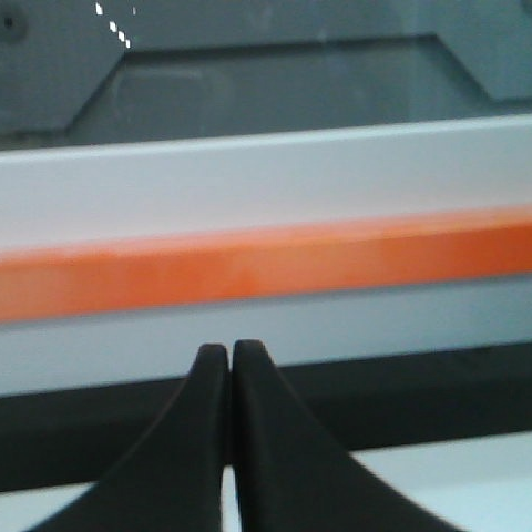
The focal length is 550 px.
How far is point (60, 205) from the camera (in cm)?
22.4
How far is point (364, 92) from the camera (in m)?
0.957
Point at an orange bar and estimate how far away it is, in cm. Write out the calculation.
Pixel: (467, 244)
Opposite edges: (238, 231), (244, 297)
Size in pixels = √((244 − 238)² + (297 − 231)²) = 66 px
Real size ≈ 2.8 cm
Depth = focal length × real size / size in pixels = 550 × 2.8 / 66 = 23.3 cm
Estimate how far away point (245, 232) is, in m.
0.234
